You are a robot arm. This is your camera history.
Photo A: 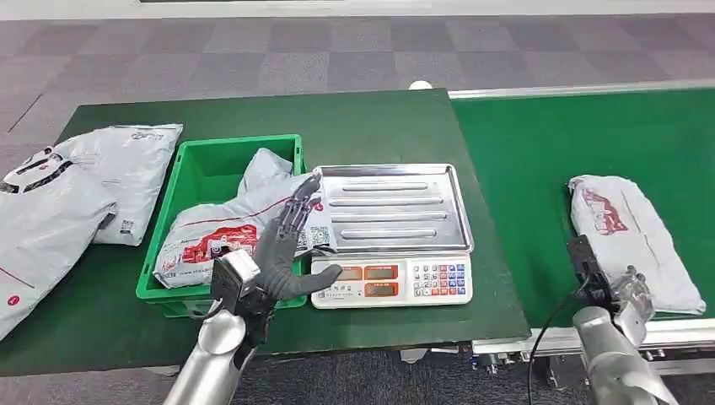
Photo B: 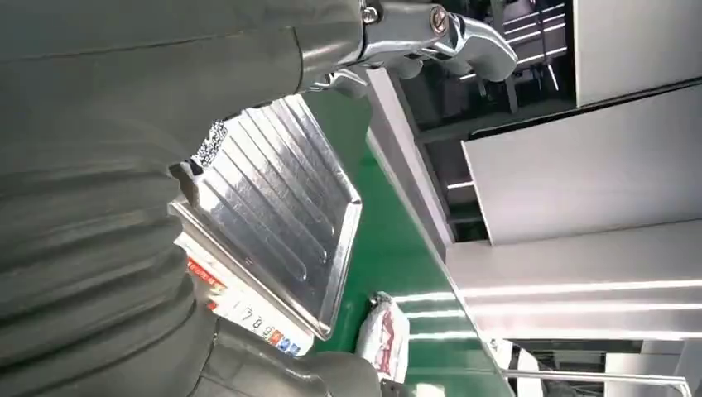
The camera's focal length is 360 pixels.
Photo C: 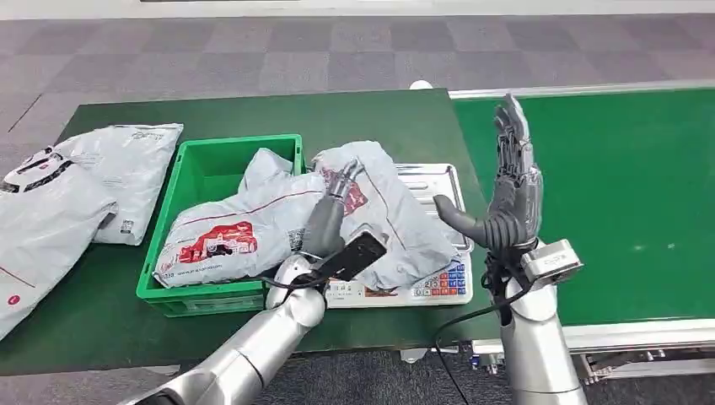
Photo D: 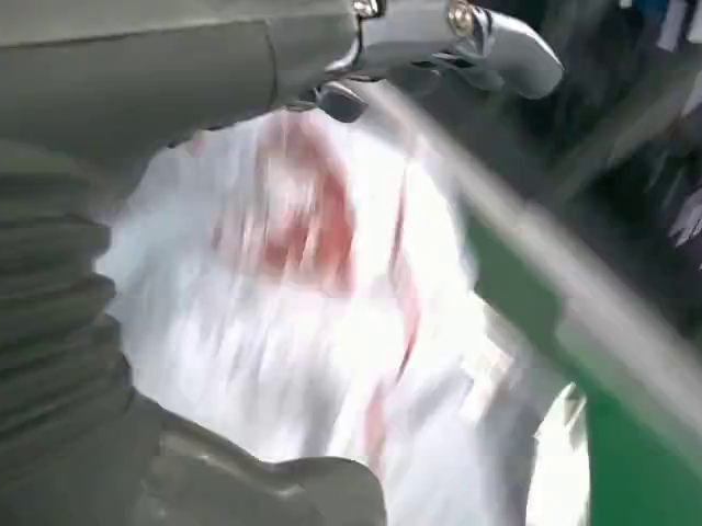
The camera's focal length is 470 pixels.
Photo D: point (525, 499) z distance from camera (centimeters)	25
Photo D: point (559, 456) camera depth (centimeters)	28
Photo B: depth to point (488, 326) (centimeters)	231
